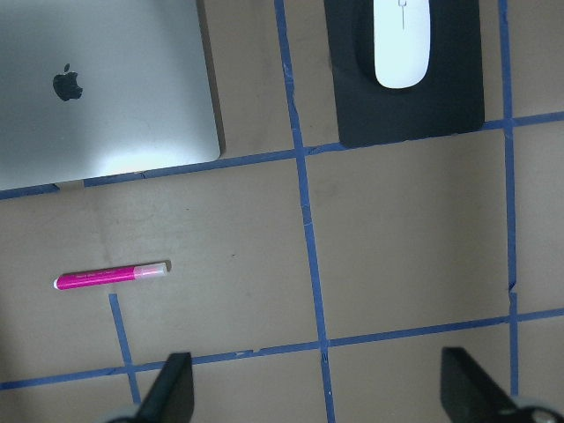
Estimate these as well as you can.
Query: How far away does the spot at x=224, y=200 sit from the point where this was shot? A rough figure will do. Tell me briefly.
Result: Maybe 466 mm.
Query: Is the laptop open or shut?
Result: Shut
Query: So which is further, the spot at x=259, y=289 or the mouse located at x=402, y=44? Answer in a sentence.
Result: My answer is the spot at x=259, y=289.
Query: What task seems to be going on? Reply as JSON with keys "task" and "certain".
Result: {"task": "possibly picking up or arranging items on a tiled surface", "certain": false}
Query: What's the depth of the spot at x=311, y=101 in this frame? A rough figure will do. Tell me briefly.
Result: Depth: 447 mm.
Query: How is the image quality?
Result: The image is fairly clear and evenly lit, though the gripper tips at the bottom are blurry.
